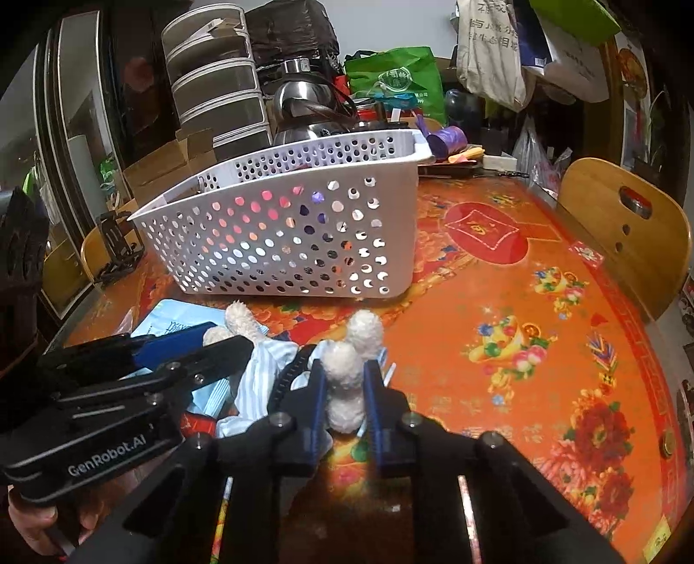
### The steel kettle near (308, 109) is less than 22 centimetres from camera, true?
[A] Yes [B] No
[B]

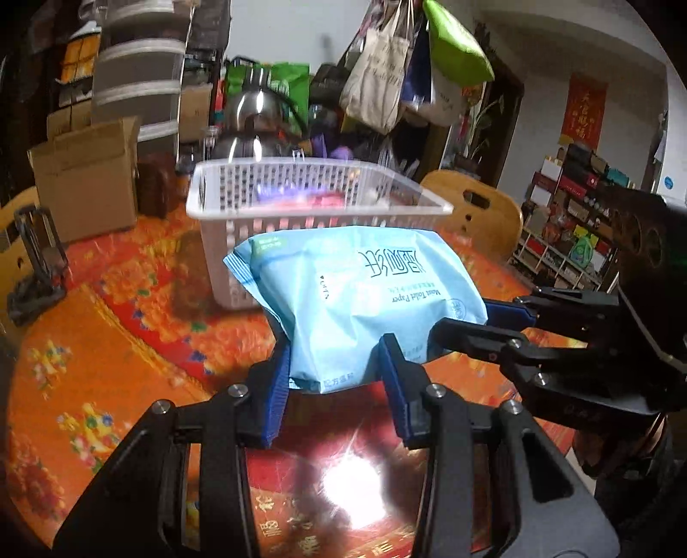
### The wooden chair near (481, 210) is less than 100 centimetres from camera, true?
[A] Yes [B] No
[A]

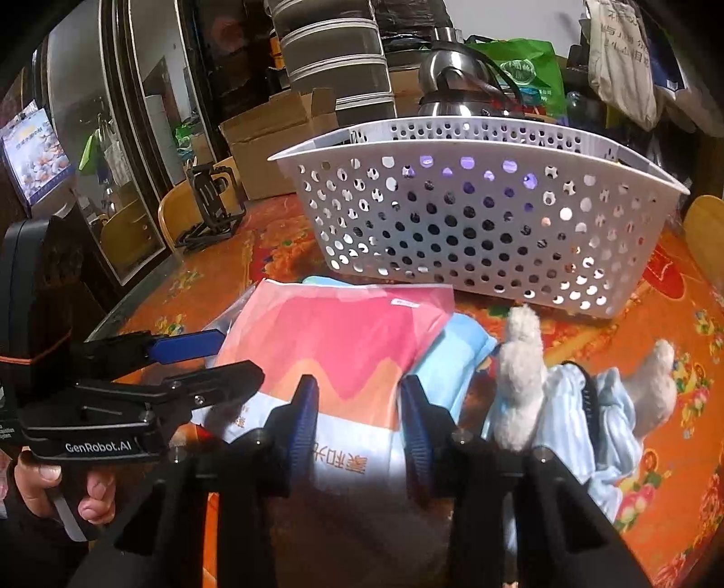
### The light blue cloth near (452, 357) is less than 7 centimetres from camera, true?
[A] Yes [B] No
[B]

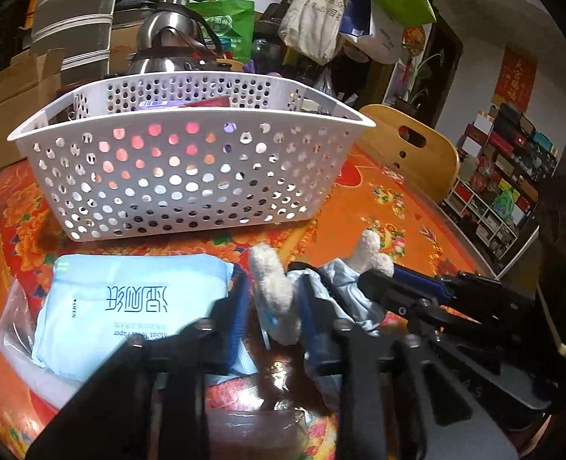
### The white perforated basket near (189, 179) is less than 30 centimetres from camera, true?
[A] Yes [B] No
[A]

